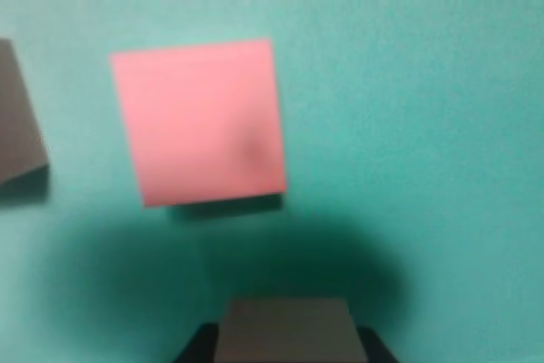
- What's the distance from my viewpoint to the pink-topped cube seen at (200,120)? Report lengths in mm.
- I'd estimate 101 millimetres.
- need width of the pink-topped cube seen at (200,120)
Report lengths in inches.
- 1.3 inches or so.
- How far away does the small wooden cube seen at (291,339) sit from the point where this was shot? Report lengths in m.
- Depth: 0.105 metres.
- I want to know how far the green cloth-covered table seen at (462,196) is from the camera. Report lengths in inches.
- 5.6 inches, roughly.
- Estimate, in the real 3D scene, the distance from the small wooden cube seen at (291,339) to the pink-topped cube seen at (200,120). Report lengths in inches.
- Roughly 2.0 inches in a straight line.
